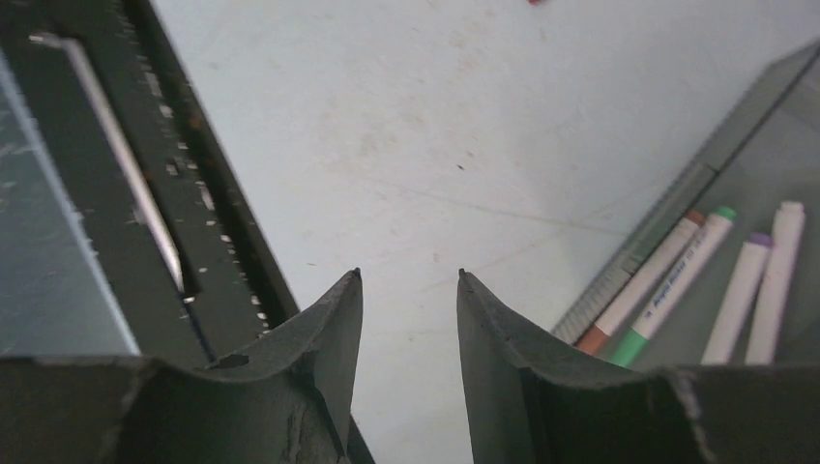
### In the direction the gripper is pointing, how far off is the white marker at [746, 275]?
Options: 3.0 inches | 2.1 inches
2.1 inches

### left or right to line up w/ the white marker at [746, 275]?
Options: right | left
right

